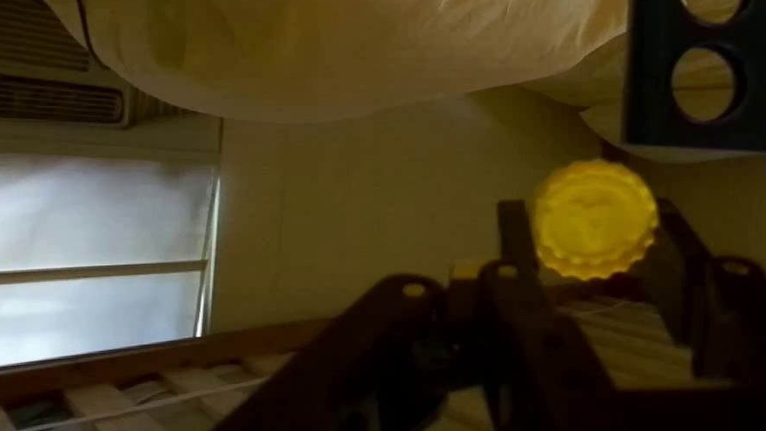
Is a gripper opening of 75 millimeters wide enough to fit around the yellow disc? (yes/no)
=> Yes
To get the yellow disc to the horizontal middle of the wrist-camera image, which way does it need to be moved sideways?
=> Left
